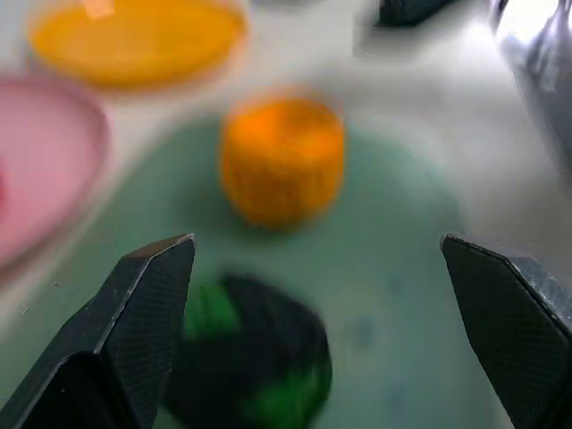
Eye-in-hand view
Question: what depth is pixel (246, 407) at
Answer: About 101 millimeters from the camera.

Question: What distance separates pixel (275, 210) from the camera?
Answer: About 177 millimeters from the camera.

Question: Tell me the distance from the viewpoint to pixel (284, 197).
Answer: Depth: 172 millimeters.

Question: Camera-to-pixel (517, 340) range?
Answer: 68 millimeters, roughly.

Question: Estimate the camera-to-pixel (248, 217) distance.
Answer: Looks like 185 millimeters.

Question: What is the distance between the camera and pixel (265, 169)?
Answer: That's 166 millimeters.

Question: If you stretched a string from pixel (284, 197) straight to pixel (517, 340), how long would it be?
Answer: Just about 119 millimeters.

